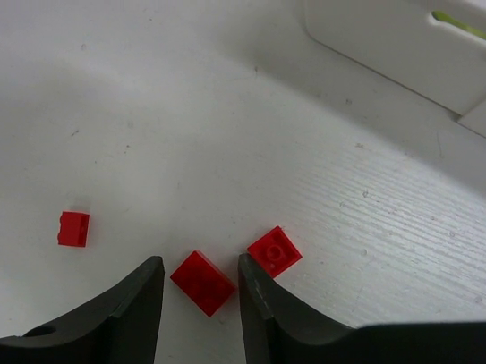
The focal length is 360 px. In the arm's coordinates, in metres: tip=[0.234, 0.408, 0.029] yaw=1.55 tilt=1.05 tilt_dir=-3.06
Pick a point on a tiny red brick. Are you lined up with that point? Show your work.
Tiny red brick: pixel (198, 277)
Spot straight below the gripper: (202, 263)
Offset right in the picture ≈ -0.003 m
Offset up in the picture ≈ -0.006 m
Picture right, in the arm's axes = (cos(yaw), sin(yaw)) = (cos(1.55), sin(1.55)) = (0.021, 1.000)
Picture up, in the arm's axes = (-sin(yaw), cos(yaw)) = (-1.000, 0.021)
Move = offset right × picture right + offset up × picture up = -0.003 × (0.021, 1.000) + (-0.006) × (-1.000, 0.021) = (0.006, -0.003) m
Target = tip + move = (0.234, 0.408) + (0.006, -0.003) = (0.240, 0.405) m
Length of the move = √(0.006² + (-0.003)²) = 0.007 m
Lined up (within 0.02 m)? 0.007 < 0.02, so yes
